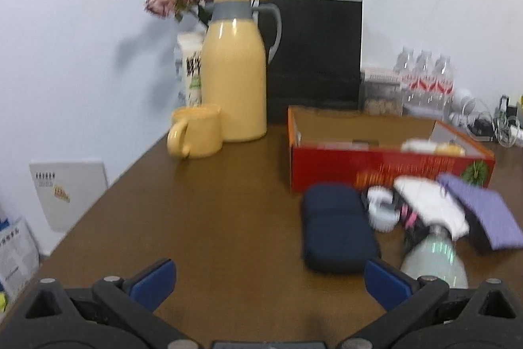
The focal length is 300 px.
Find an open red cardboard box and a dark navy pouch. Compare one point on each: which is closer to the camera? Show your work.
Open red cardboard box: pixel (392, 168), depth: about 38.1 cm
Dark navy pouch: pixel (336, 228), depth: about 29.0 cm
Depths: 29.0 < 38.1
Closer: dark navy pouch
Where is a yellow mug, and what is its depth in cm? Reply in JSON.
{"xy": [195, 131], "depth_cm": 51.1}
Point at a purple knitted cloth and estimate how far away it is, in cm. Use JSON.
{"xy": [487, 216], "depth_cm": 28.9}
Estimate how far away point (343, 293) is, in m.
0.251
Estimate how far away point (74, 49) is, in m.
0.749
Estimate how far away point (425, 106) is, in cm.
75.5
